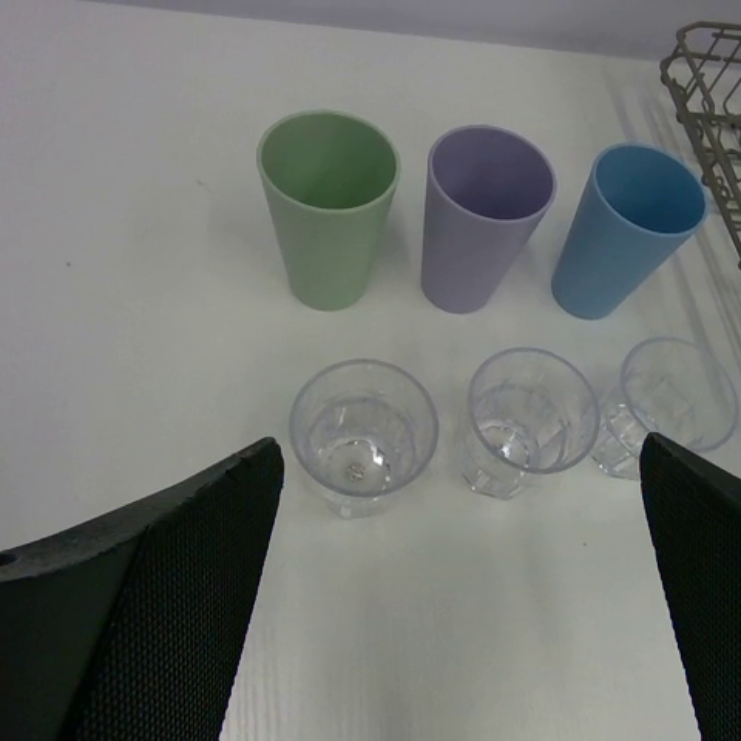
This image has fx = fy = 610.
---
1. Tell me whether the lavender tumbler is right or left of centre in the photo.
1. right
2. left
1.
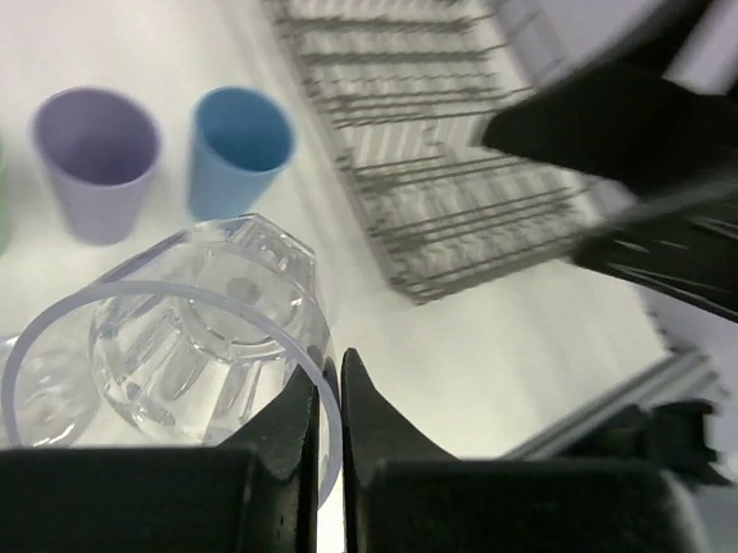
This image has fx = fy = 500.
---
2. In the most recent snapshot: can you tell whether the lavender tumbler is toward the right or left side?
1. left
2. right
1.
